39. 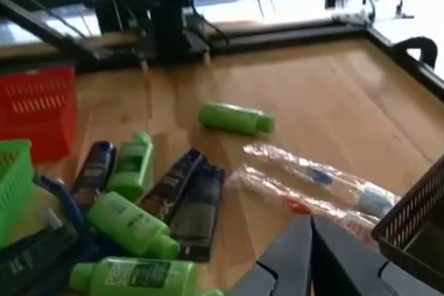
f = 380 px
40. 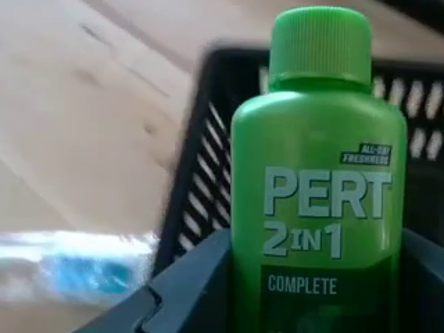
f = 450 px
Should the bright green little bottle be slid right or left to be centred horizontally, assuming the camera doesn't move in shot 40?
left

